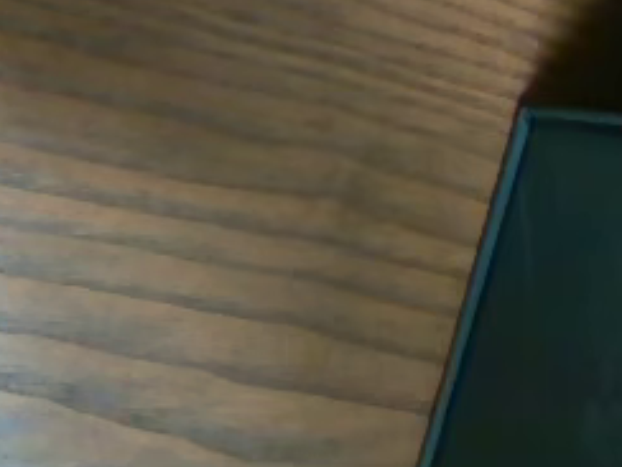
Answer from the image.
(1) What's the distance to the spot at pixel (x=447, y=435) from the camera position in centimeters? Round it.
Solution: 23 cm
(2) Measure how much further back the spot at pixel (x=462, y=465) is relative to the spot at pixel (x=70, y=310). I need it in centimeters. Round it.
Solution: 4 cm
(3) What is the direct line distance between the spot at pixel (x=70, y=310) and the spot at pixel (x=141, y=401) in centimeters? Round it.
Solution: 3 cm
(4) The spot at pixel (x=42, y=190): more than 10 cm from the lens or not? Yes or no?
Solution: Yes
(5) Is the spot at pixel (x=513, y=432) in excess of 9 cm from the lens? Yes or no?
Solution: Yes
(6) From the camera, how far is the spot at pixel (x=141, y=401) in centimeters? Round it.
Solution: 20 cm
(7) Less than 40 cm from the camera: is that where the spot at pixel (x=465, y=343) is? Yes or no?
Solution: Yes
